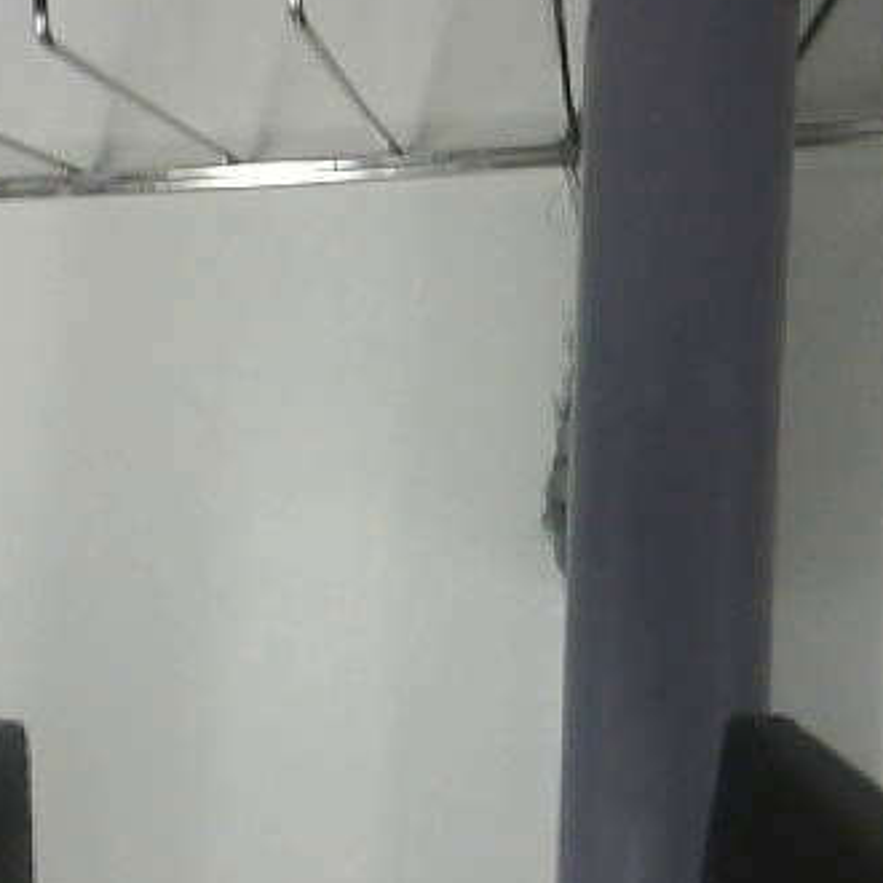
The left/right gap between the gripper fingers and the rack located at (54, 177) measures 6.9 centimetres to the left.
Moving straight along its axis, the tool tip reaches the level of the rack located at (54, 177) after 21.9 centimetres.
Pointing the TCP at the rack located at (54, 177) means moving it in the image up.
